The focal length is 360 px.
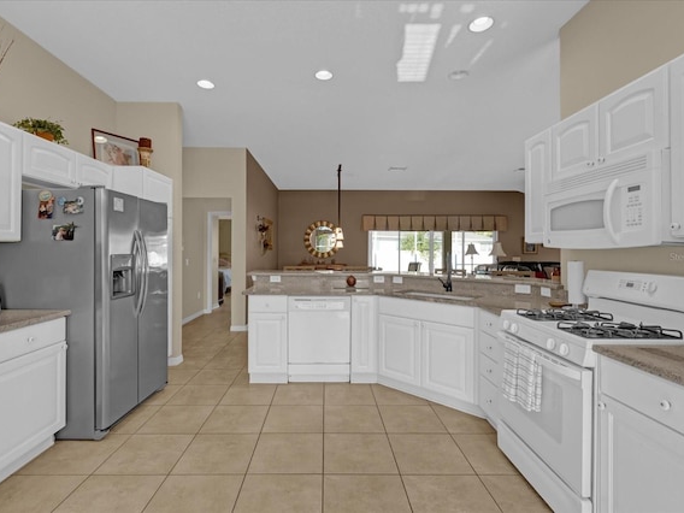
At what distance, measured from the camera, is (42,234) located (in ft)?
7.57

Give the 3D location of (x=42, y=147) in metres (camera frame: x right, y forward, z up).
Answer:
(-2.07, 2.41, 0.75)

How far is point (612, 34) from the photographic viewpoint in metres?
2.25

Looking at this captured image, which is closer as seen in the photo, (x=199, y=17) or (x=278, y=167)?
(x=199, y=17)

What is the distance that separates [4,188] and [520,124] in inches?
201

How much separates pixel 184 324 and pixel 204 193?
7.62ft

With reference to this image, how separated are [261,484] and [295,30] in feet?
9.73

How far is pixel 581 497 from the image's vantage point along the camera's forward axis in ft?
5.14

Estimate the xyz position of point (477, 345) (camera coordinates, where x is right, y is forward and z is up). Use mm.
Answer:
(1018, 2744, -669)

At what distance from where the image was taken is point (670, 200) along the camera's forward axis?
1.56 m

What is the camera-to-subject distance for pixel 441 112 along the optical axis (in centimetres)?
415

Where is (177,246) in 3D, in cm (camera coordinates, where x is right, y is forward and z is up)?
(-181, 388, 11)

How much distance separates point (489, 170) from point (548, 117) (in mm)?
2541

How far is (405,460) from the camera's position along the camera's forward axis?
2.20m

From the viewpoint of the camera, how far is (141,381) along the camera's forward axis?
2.82 meters

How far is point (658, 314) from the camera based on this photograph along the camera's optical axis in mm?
1770

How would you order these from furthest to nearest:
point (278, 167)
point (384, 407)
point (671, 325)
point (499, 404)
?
1. point (278, 167)
2. point (384, 407)
3. point (499, 404)
4. point (671, 325)

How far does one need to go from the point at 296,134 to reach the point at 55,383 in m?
3.72

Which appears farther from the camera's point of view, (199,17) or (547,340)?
(199,17)

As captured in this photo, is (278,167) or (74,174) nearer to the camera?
(74,174)

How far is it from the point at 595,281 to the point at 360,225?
263 inches

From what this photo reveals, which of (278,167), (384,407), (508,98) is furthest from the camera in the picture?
(278,167)

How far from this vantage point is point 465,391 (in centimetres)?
281
